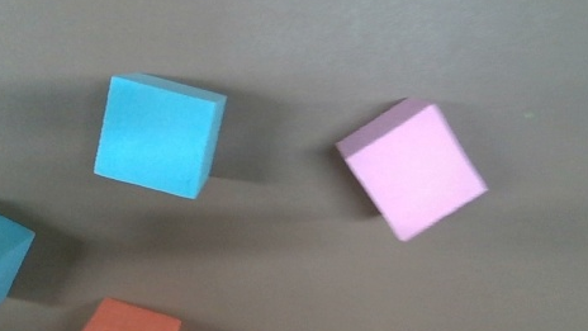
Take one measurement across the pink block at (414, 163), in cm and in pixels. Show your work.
Physical span ≈ 6.0 cm
Endpoints: (367, 194), (456, 138)
Span in the image = √((456 - 367)² + (194 - 138)²) = 105 px
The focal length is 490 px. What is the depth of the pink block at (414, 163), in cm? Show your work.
Distance from the camera = focal length · physical span / span in the image = 490 · 6.0 / 105 = 28.0 cm
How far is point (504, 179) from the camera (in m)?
0.344
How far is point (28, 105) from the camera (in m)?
0.329
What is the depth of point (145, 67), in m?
0.325
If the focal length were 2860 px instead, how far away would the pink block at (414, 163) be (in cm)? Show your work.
Distance from the camera = focal length · physical span / span in the image = 2860 · 6.0 / 105 = 163.4 cm
